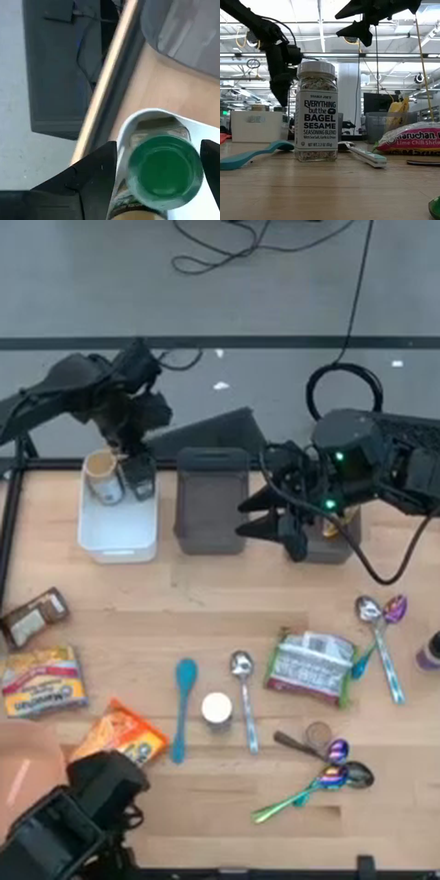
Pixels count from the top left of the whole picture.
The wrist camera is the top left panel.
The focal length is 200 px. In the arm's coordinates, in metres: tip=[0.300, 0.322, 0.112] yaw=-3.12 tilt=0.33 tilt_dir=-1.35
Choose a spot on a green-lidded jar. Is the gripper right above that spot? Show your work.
Green-lidded jar: pixel (165, 168)
Going straight down, the gripper lands at: (157, 146)
Error right in the image: about 0.005 m
Error up in the image: about -0.011 m
Image right, in the arm's axes = (cos(yaw), sin(yaw)) = (cos(-3.12), sin(-3.12)) = (-1.000, -0.022)
Image up, in the arm's axes = (-sin(yaw), cos(yaw)) = (0.022, -1.000)
Move = error right * image right + error up * image up = 0.005 * (-1.000, -0.022) + (-0.011) * (0.022, -1.000) = (-0.005, 0.011) m
Goal = tip + move = (0.300, 0.322) + (-0.005, 0.011) = (0.295, 0.333) m
Distance to move = sqrt((-0.005)^2 + 0.011^2) = 0.012 m
Lined up (within 0.02 m)? 0.012 < 0.02, so yes
